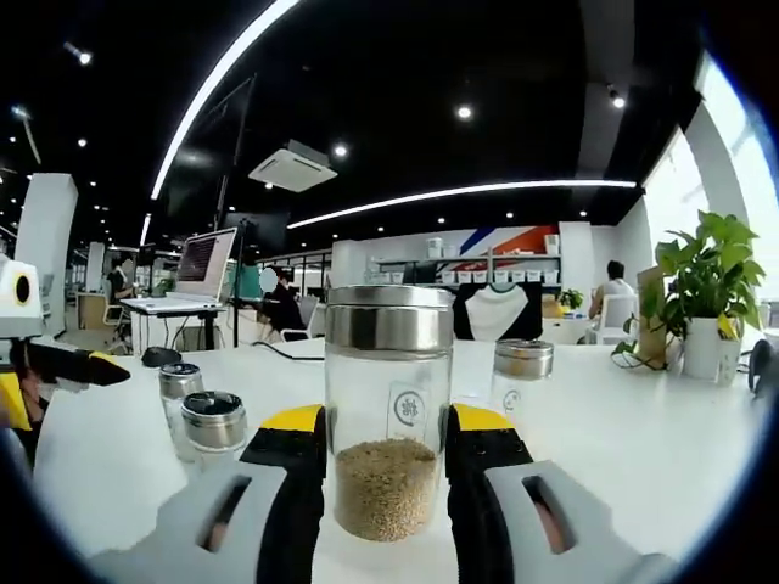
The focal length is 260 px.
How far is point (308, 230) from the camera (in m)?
5.644
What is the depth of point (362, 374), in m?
0.084
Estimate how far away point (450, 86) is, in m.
1.859
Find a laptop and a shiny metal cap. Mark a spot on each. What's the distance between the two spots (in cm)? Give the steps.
Laptop: at (207, 252), depth ≈ 69.8 cm
Shiny metal cap: at (409, 319), depth ≈ 8.3 cm
Gap in the image plane ≈ 62.1 cm
Depth gap = 69.8 − 8.3 = 61.5 cm
Distance = √(gap in the image plane² + depth gap²) = √(62.1² + 61.5²) = 87.4 cm
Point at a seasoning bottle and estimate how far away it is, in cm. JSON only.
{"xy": [387, 335], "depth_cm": 8.3}
